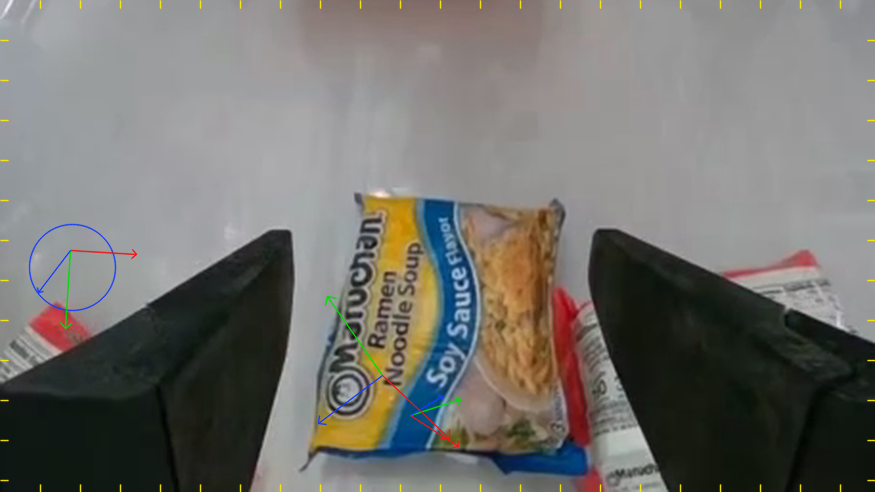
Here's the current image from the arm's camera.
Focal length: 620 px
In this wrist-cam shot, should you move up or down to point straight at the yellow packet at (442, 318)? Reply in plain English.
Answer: The answer is down.
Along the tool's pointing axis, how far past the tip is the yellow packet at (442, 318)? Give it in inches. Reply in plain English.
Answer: About 5.4 inches.
